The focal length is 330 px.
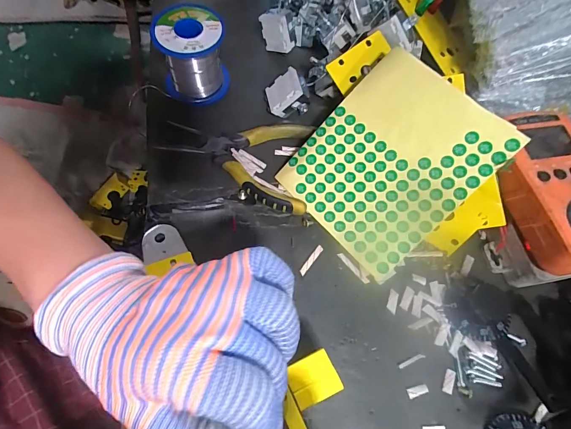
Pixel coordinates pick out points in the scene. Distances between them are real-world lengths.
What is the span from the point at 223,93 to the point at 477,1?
0.238 metres

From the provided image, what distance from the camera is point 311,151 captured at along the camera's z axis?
30.3 centimetres

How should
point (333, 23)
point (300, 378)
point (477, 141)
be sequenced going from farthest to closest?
point (333, 23), point (477, 141), point (300, 378)

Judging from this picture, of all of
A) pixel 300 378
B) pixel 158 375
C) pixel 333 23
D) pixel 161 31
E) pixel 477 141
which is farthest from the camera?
pixel 333 23

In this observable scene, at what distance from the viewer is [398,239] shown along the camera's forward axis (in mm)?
278

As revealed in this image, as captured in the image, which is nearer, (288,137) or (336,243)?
(336,243)

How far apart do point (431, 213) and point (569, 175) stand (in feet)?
0.329

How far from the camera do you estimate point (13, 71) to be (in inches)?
55.34

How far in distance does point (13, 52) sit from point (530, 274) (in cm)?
198.8

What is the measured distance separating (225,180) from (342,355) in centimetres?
17.8

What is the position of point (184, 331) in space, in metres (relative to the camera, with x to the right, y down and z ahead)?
(-0.044, 0.051, 0.143)

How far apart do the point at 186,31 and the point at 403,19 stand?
8.03 inches

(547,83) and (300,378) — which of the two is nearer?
(300,378)

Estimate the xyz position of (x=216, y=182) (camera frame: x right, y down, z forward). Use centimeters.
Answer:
(-6.4, -3.0, 30.5)

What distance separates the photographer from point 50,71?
1419 mm

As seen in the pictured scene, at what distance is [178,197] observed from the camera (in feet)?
0.967

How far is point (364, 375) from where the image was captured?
0.829ft

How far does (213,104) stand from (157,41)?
0.078 meters

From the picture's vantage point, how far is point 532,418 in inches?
9.77

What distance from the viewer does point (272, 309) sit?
0.162 m

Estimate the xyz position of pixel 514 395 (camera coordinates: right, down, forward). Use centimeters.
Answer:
(16.9, 13.4, 25.6)

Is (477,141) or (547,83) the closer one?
(477,141)

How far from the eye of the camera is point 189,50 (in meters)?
0.290
